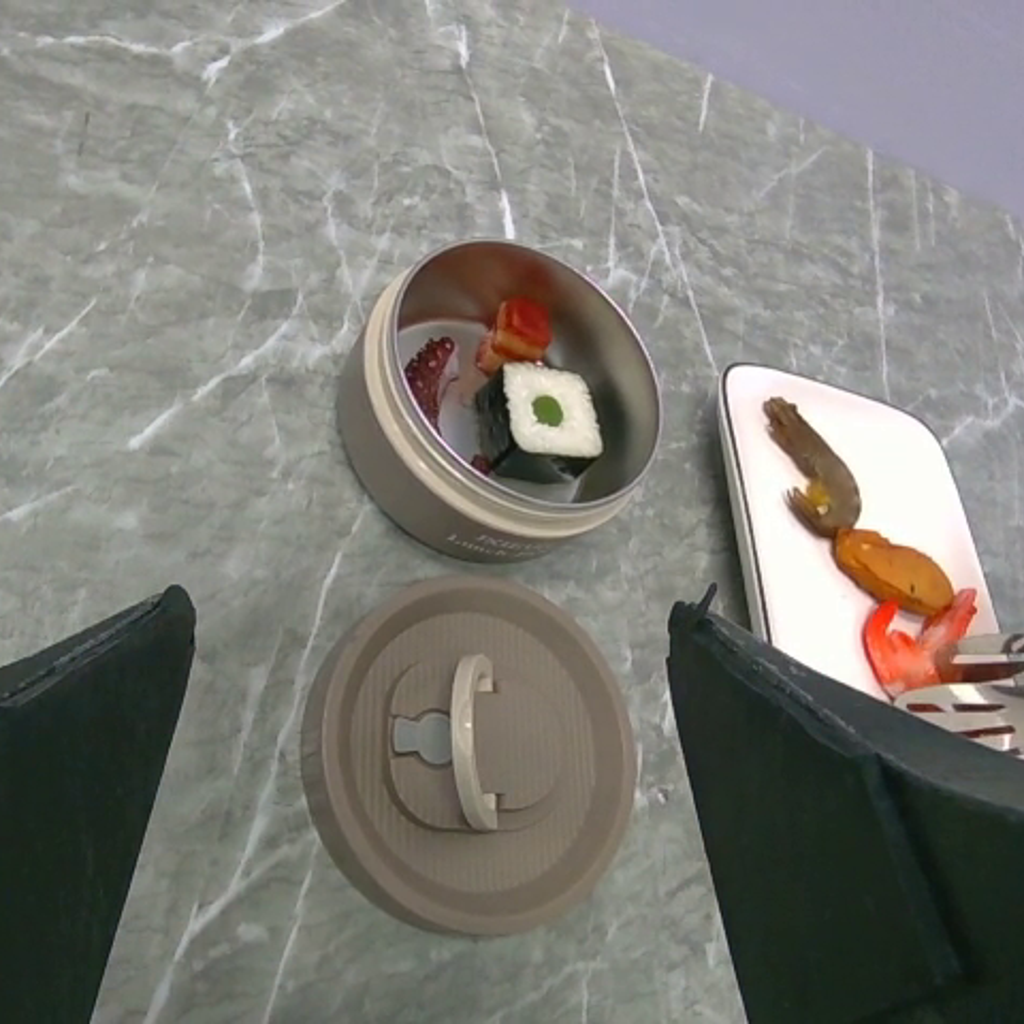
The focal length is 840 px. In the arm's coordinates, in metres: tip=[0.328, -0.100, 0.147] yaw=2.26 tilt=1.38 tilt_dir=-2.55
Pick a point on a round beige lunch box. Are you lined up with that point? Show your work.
Round beige lunch box: at (478, 517)
Where the gripper would land if lowered straight down: (246, 752)
Error right in the picture ≈ 0.056 m
Error up in the picture ≈ 0.074 m
Picture right, in the arm's axes = (cos(yaw), sin(yaw)) = (cos(2.26), sin(2.26)) = (-0.636, 0.772)
Picture up, in the arm's axes = (-sin(yaw), cos(yaw)) = (-0.772, -0.636)
Move = error right * picture right + error up * picture up = 0.056 * (-0.636, 0.772) + 0.074 * (-0.772, -0.636) = (-0.093, -0.004) m
Goal = tip + move = (0.328, -0.100) + (-0.093, -0.004) = (0.235, -0.104) m
Length of the move = sqrt((-0.093)^2 + (-0.004)^2) = 0.093 m
Lined up (within 0.02 m)? 0.093 >= 0.02, so no
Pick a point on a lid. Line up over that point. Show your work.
Lid: at (470, 737)
Where the gripper would land if lowered straight down: (246, 752)
Error right in the picture ≈ 0.057 m
Error up in the picture ≈ 0.003 m
Picture right, in the arm's axes = (cos(yaw), sin(yaw)) = (cos(2.26), sin(2.26)) = (-0.636, 0.772)
Picture up, in the arm's axes = (-sin(yaw), cos(yaw)) = (-0.772, -0.636)
Move = error right * picture right + error up * picture up = 0.057 * (-0.636, 0.772) + 0.003 * (-0.772, -0.636) = (-0.039, 0.042) m
Goal = tip + move = (0.328, -0.100) + (-0.039, 0.042) = (0.289, -0.058) m
Length of the move = sqrt((-0.039)^2 + 0.042^2) = 0.057 m
Lined up already (within 0.02 m)? 0.057 >= 0.02, so no
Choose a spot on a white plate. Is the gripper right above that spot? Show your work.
White plate: at (807, 609)
Where the gripper would land if lowered straight down: (246, 752)
Error right in the picture ≈ 0.238 m
Error up in the picture ≈ 0.085 m
Picture right, in the arm's axes = (cos(yaw), sin(yaw)) = (cos(2.26), sin(2.26)) = (-0.636, 0.772)
Picture up, in the arm's axes = (-sin(yaw), cos(yaw)) = (-0.772, -0.636)
Move = error right * picture right + error up * picture up = 0.238 * (-0.636, 0.772) + 0.085 * (-0.772, -0.636) = (-0.217, 0.130) m
Goal = tip + move = (0.328, -0.100) + (-0.217, 0.130) = (0.111, 0.030) m
Length of the move = sqrt((-0.217)^2 + 0.130^2) = 0.253 m
Lined up (within 0.02 m)? 0.253 >= 0.02, so no
